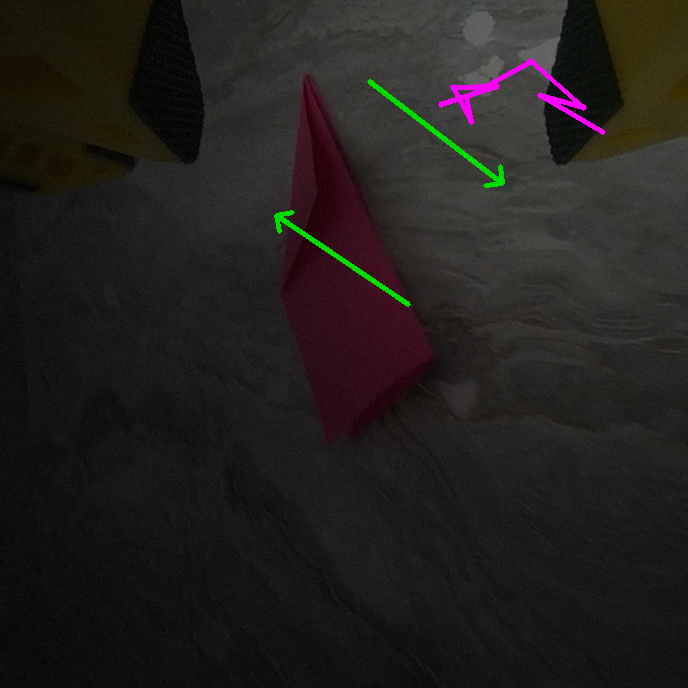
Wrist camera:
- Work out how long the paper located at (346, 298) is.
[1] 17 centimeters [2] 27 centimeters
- [1] 17 centimeters
